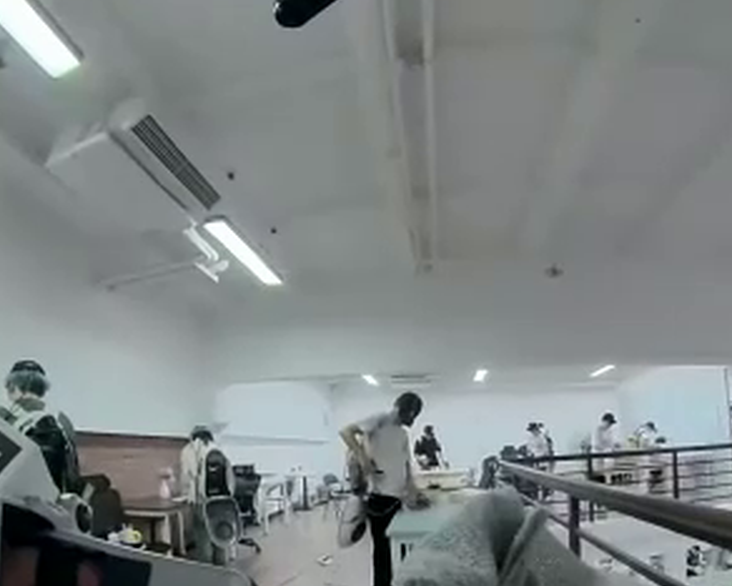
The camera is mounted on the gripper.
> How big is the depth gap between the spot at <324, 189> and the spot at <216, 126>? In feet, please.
About 2.1 ft.
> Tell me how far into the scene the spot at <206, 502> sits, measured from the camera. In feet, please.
About 10.7 ft.
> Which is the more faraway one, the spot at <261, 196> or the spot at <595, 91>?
The spot at <261, 196>.
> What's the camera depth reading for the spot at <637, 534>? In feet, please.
About 10.2 ft.
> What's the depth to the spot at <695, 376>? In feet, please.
About 13.0 ft.
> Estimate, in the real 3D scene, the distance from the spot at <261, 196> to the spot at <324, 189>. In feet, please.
About 1.9 ft.
